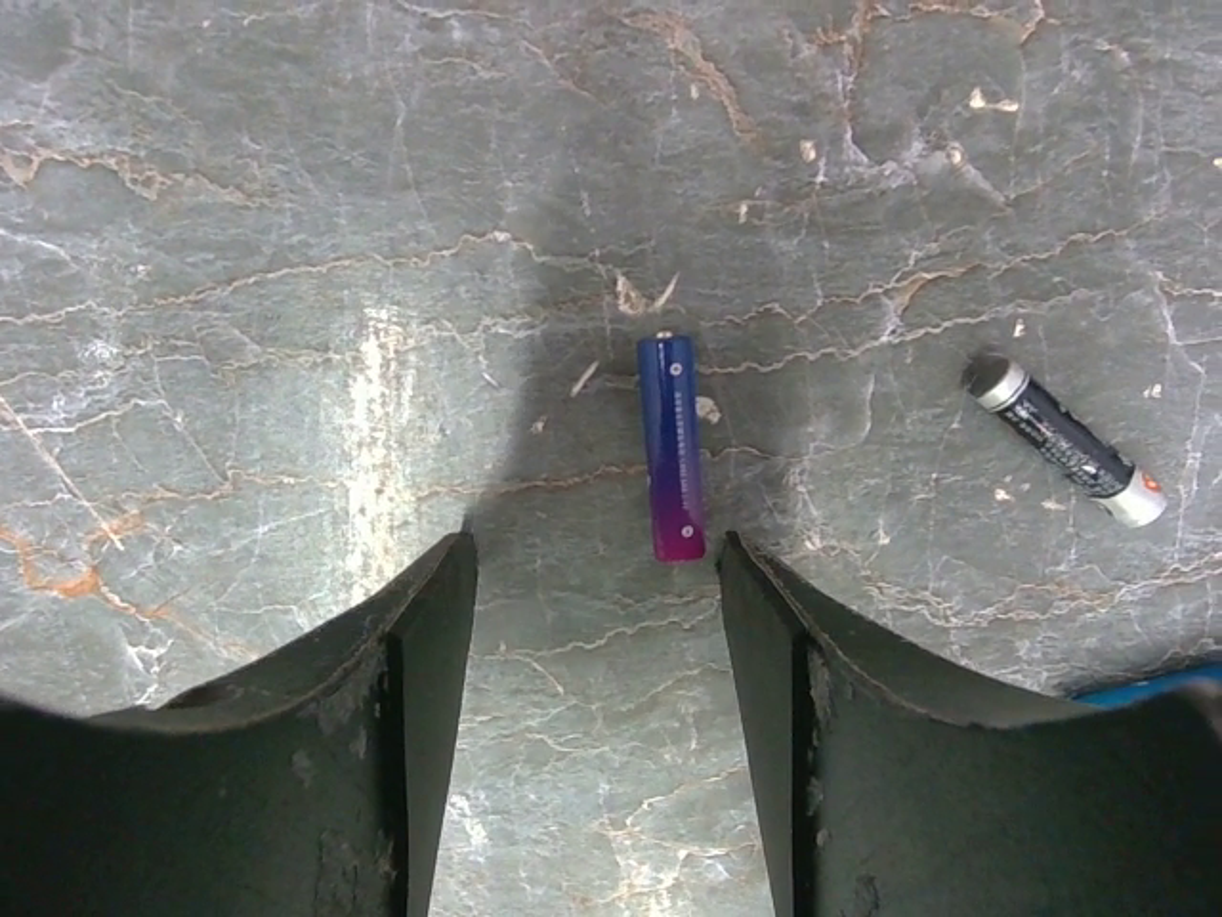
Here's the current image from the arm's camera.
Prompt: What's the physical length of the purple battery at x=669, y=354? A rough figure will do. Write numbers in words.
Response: four centimetres

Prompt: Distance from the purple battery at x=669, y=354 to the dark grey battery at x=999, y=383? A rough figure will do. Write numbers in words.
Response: six centimetres

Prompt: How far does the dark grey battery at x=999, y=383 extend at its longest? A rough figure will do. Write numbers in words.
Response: five centimetres

